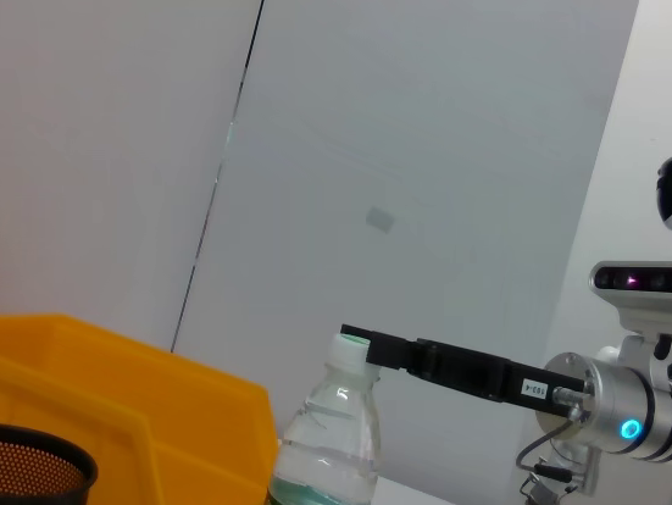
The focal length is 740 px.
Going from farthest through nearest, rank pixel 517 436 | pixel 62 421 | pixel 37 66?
pixel 517 436 → pixel 37 66 → pixel 62 421

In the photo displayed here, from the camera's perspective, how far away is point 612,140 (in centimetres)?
236.4

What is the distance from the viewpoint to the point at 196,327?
0.857m

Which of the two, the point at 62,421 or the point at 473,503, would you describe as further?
the point at 473,503

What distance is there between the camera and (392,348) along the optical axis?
422 millimetres

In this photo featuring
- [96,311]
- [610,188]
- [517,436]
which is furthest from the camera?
[610,188]

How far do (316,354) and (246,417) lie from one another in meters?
0.340

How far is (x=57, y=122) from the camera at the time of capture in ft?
1.847

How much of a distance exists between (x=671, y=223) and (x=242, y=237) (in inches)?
57.45

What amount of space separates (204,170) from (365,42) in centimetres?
22.7

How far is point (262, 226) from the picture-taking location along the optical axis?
2.774ft

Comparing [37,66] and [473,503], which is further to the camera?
[473,503]

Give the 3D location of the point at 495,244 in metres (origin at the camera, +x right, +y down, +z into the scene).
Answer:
(0.170, -0.009, 0.798)

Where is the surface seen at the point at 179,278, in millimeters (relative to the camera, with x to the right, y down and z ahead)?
(-177, 30, 839)

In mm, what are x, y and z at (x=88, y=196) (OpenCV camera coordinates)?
(-209, -47, 626)

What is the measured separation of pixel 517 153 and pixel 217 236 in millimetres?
345

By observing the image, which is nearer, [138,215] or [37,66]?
[37,66]

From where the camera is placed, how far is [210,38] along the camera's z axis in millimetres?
752

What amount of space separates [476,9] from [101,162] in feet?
1.411

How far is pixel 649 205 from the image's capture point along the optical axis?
92.14 inches

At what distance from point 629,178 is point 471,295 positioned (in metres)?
1.753

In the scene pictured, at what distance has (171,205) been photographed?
77.1 centimetres

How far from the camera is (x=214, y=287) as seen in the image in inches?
33.67
